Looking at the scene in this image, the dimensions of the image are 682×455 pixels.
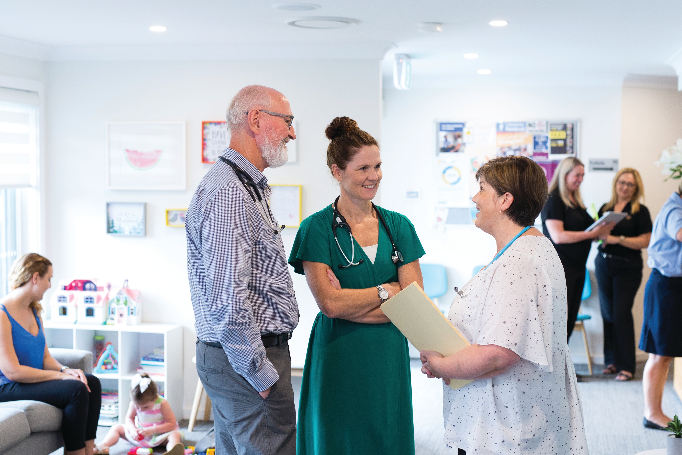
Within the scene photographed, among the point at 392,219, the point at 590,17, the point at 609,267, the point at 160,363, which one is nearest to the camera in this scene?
the point at 392,219

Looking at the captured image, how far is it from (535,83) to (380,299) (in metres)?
4.33

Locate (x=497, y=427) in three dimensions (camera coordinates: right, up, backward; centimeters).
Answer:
(38, -49, -163)

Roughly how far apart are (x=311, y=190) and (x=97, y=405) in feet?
5.93

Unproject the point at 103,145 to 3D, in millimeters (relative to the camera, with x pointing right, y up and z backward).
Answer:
(-1603, 551, -4537)

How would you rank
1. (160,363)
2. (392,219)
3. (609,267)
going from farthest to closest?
(609,267)
(160,363)
(392,219)

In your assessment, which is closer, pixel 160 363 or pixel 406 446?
pixel 406 446

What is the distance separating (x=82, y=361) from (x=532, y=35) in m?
3.27

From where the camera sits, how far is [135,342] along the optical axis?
4.50m

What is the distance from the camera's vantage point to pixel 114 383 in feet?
15.1

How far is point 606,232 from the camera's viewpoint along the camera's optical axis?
493 cm

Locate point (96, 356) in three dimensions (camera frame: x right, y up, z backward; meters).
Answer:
(-1.66, -0.87, -4.54)

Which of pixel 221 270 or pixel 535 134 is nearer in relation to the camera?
pixel 221 270

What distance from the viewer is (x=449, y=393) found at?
1781 millimetres

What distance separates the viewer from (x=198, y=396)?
419 centimetres

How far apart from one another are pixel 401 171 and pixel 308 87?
6.57 ft

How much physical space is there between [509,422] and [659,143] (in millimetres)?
4948

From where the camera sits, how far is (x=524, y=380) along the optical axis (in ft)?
5.36

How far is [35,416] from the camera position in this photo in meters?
3.33

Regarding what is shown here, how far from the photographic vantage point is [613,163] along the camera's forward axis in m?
5.85

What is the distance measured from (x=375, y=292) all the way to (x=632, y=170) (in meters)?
3.74

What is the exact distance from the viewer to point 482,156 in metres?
6.07

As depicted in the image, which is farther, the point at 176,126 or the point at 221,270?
the point at 176,126
